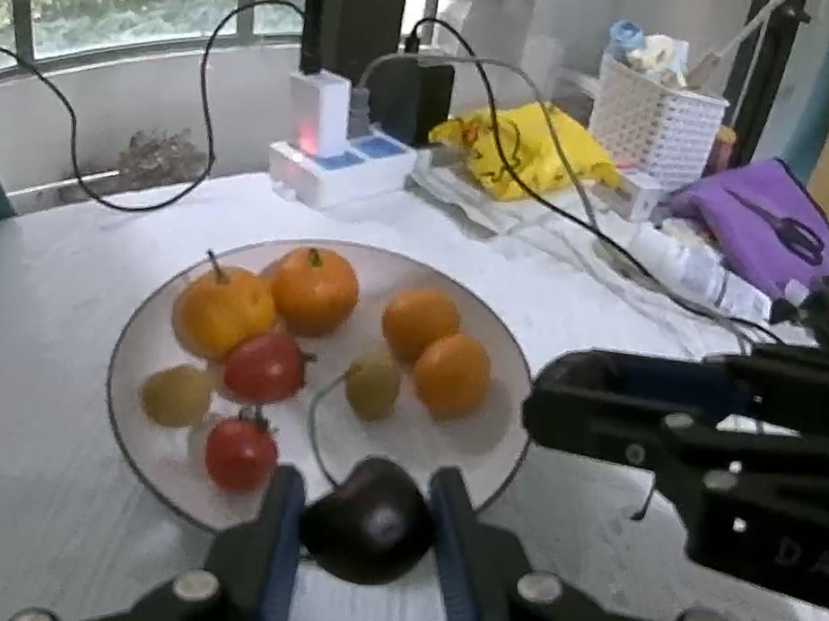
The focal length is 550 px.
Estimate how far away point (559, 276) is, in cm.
34.2
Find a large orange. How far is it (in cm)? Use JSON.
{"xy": [453, 369], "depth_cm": 22.4}
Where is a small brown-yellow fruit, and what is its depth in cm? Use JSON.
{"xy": [373, 377], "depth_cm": 22.2}
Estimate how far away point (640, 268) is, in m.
0.313
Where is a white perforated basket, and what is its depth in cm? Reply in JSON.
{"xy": [662, 130], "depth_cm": 39.0}
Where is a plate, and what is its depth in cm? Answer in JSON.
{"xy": [488, 442], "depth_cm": 21.9}
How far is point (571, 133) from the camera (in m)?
0.389
